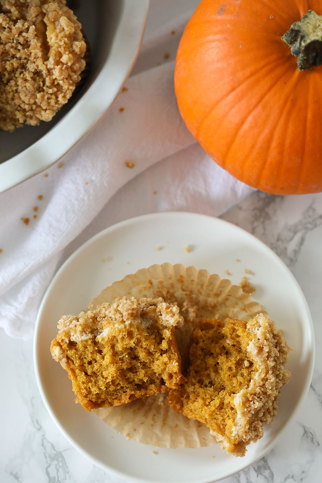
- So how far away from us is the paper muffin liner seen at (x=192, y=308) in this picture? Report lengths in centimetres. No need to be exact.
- About 42 centimetres.
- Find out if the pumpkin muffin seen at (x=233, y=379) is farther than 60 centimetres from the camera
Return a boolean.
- false
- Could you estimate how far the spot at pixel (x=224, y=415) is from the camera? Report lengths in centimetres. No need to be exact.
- Its depth is about 38 centimetres.
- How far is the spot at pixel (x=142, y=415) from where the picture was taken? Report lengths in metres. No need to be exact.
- Maybe 0.41 metres.
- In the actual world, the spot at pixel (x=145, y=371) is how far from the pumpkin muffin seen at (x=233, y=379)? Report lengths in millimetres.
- Best guess: 50 millimetres.
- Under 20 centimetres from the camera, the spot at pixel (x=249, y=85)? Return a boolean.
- false
